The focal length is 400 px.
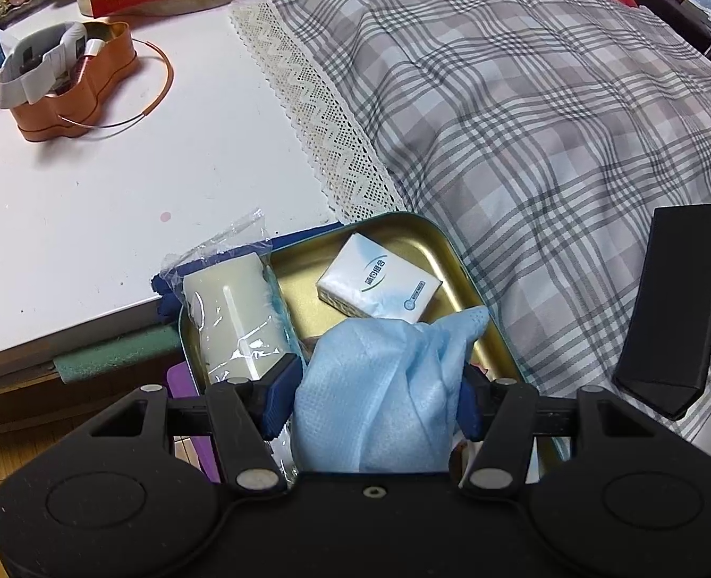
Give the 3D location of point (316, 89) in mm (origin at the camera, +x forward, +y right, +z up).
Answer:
(381, -43, 210)

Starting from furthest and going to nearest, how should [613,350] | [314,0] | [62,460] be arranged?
[314,0] > [613,350] > [62,460]

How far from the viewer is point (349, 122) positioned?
36.4 centimetres

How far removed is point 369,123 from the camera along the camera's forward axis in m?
0.351

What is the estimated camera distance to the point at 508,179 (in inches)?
10.79

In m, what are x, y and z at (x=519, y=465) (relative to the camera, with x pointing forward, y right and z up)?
(0.064, 0.030, -0.033)

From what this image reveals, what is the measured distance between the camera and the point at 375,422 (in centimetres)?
11.5

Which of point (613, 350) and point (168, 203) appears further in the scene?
point (168, 203)

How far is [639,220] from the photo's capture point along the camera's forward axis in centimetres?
26.3

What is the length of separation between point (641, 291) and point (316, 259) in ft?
0.795

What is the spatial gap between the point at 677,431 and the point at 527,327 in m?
0.147

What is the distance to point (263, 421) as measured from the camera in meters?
0.102

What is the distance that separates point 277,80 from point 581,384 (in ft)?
1.352

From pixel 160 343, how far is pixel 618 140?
0.456m

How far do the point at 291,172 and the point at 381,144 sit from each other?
8.5 cm

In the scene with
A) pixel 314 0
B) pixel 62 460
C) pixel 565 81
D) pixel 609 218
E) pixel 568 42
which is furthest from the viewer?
pixel 314 0

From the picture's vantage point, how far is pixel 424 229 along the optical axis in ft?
0.956

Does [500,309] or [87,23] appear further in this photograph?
[87,23]

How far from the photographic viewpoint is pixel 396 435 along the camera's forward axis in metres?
0.113

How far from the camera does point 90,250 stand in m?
0.296

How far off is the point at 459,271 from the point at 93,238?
12.38 inches

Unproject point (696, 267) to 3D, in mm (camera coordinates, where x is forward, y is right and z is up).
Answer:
(205, 241, 12)

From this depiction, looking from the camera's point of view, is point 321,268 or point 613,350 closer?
point 613,350
